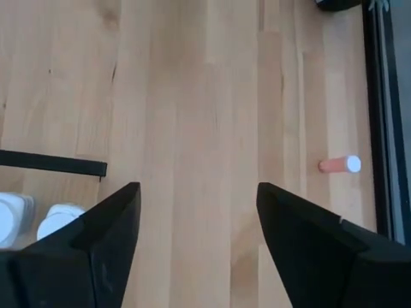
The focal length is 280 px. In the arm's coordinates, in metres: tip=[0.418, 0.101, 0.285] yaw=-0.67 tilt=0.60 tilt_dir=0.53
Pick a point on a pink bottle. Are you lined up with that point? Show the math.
Pink bottle: pixel (341, 164)
Going straight down, the gripper lands at: (125, 205)
Offset right in the image ≈ 0.334 m
Offset up in the image ≈ 0.063 m
Image right, in the arm's axes = (cos(yaw), sin(yaw)) = (cos(-0.67), sin(-0.67)) = (0.784, -0.621)
Image up, in the arm's axes = (-sin(yaw), cos(yaw)) = (0.621, 0.784)
Move = offset right × image right + offset up × image up = 0.334 × (0.784, -0.621) + 0.063 × (0.621, 0.784) = (0.301, -0.158) m
Goal = tip + move = (0.418, 0.101) + (0.301, -0.158) = (0.719, -0.057) m
Length of the move = √(0.301² + (-0.158)²) = 0.340 m
Lined up (within 0.02 m)? 0.340 ≥ 0.02, so no
